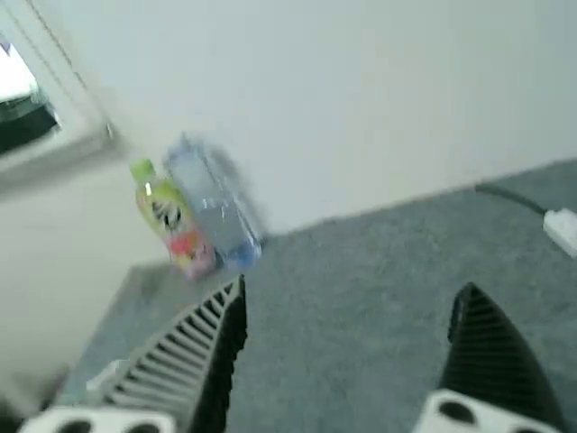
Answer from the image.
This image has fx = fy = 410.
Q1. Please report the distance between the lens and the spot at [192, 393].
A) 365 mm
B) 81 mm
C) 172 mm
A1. B

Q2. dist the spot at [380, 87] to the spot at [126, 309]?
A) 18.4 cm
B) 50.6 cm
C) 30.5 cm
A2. B

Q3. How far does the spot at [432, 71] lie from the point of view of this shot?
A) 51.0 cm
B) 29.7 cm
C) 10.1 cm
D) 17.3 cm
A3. A

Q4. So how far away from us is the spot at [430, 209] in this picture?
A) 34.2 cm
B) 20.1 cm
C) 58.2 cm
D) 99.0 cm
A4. C

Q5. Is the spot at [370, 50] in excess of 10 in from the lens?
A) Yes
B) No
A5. A

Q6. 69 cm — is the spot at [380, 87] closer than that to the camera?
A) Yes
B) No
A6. A

